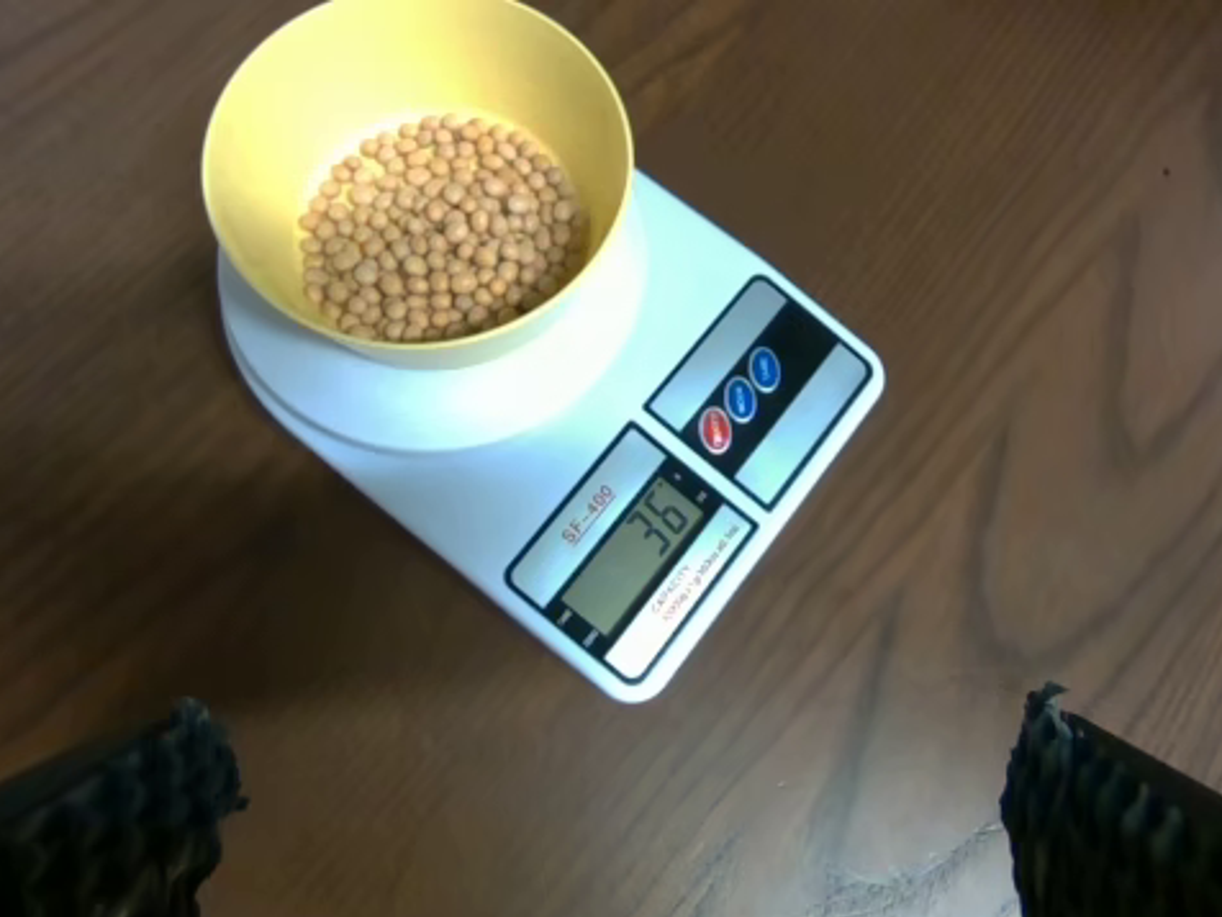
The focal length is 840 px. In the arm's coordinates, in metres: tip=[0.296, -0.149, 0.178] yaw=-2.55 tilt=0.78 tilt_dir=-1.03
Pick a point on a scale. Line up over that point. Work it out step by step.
Scale: at (799, 463)
Where the gripper would land: (596, 751)
Gap right in the image: about 0.067 m
Gap up in the image: about 0.095 m
Image right, in the arm's axes = (cos(yaw), sin(yaw)) = (cos(-2.55), sin(-2.55)) = (-0.830, -0.558)
Image up, in the arm's axes = (-sin(yaw), cos(yaw)) = (0.558, -0.830)
Move = gap right * image right + gap up * image up = 0.067 * (-0.830, -0.558) + 0.095 * (0.558, -0.830) = (-0.003, -0.116) m
Goal = tip + move = (0.296, -0.149) + (-0.003, -0.116) = (0.293, -0.265) m
Length of the move = sqrt((-0.003)^2 + (-0.116)^2) = 0.116 m
Lined up to begin with (within 0.02 m)? 0.116 >= 0.02, so no
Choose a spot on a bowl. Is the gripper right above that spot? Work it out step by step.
Bowl: at (558, 104)
Where the gripper would land: (596, 751)
Gap right in the image: about -0.017 m
Gap up in the image: about 0.195 m
Image right, in the arm's axes = (cos(yaw), sin(yaw)) = (cos(-2.55), sin(-2.55)) = (-0.830, -0.558)
Image up, in the arm's axes = (-sin(yaw), cos(yaw)) = (0.558, -0.830)
Move = gap right * image right + gap up * image up = -0.017 * (-0.830, -0.558) + 0.195 * (0.558, -0.830) = (0.123, -0.152) m
Goal = tip + move = (0.296, -0.149) + (0.123, -0.152) = (0.419, -0.301) m
Length of the move = sqrt(0.123^2 + (-0.152)^2) = 0.196 m
Lined up (within 0.02 m)? 0.196 >= 0.02, so no
